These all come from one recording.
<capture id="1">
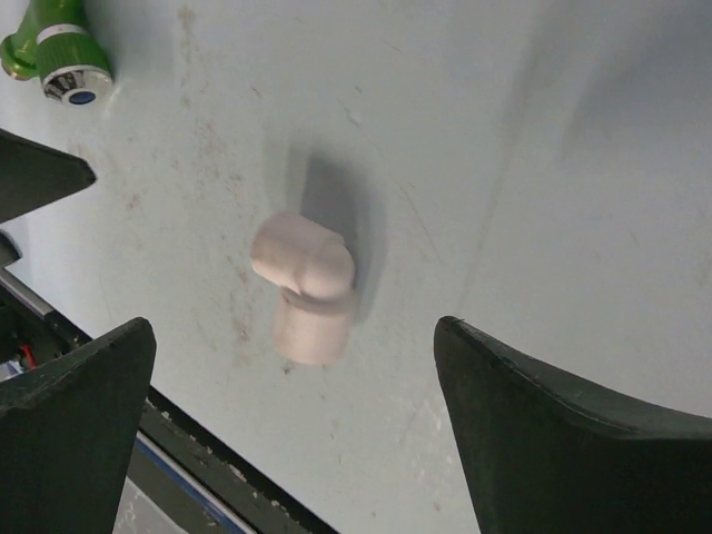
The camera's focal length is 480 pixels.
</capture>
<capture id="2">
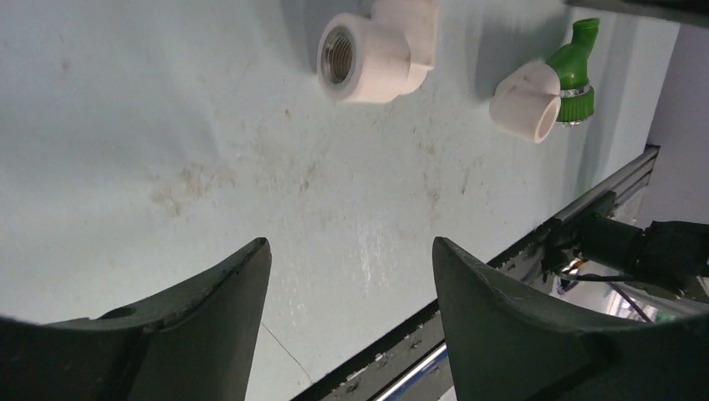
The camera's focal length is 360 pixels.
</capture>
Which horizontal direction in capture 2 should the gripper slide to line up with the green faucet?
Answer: right
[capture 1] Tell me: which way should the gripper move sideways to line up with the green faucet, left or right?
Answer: left
